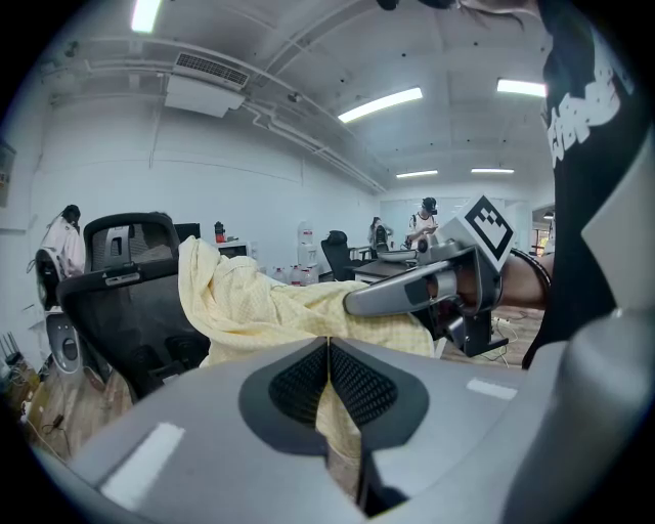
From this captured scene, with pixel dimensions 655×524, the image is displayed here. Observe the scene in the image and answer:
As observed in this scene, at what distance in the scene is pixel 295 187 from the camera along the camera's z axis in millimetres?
2930

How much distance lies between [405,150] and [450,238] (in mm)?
5552

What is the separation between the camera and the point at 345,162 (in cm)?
321.9

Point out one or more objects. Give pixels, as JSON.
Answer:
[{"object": "cloth", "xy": [338, 435]}, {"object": "chair", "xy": [124, 271]}, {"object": "garment", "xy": [257, 306]}]

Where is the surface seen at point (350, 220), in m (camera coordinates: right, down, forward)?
(0.724, -1.238, 4.632)

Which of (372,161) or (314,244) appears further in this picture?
(372,161)

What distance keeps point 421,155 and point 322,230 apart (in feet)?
12.46

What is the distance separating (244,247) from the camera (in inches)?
53.68

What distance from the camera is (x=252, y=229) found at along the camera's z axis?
237.6cm

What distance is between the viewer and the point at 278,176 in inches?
102.70

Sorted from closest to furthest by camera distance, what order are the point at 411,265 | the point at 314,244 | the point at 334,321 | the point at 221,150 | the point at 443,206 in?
the point at 334,321 < the point at 411,265 < the point at 221,150 < the point at 314,244 < the point at 443,206

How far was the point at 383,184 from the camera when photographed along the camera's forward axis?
5.41 metres

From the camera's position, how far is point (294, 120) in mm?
2335

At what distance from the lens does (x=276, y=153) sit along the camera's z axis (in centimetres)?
248.4

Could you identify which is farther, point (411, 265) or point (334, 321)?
point (411, 265)

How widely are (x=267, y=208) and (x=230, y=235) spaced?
2.664 feet

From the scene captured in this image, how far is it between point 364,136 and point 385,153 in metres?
1.15

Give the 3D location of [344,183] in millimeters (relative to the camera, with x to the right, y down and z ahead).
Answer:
(506, -2241, 4202)
